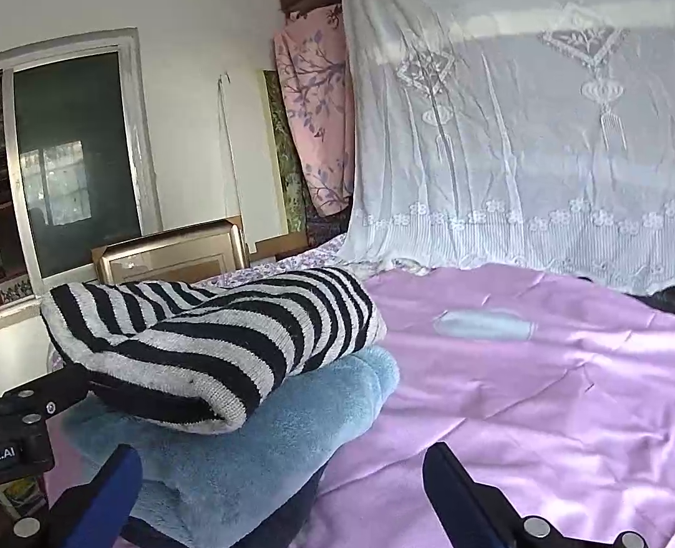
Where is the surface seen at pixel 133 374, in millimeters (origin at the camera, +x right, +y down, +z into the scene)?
(-105, 50, 173)

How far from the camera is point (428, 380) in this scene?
0.454 meters

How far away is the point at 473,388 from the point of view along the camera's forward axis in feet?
1.392

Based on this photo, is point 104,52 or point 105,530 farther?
point 104,52

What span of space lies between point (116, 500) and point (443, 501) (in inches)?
3.56

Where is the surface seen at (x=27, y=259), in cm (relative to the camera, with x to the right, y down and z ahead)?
(-130.2, -12.9, 125.3)

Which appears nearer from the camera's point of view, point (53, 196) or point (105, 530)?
point (105, 530)

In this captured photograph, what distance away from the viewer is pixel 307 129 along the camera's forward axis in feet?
5.267

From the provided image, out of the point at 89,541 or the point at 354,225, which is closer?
the point at 89,541

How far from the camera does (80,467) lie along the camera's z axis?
28.8cm

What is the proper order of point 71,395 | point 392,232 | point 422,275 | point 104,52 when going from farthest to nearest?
point 104,52 → point 392,232 → point 422,275 → point 71,395

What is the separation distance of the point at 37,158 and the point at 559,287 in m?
1.868

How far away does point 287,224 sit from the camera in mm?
1835

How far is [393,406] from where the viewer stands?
0.405 m

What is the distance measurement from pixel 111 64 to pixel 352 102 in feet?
3.536

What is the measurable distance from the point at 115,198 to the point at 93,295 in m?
1.491

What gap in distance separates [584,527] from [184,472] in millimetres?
305

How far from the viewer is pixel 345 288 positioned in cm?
32.6

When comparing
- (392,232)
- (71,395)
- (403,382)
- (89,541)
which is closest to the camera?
(89,541)

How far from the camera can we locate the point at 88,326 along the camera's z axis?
0.223m

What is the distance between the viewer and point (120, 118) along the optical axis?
1412 mm

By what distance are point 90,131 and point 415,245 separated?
1.419m

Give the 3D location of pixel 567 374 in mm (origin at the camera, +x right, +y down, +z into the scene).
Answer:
(298, 111, 415)
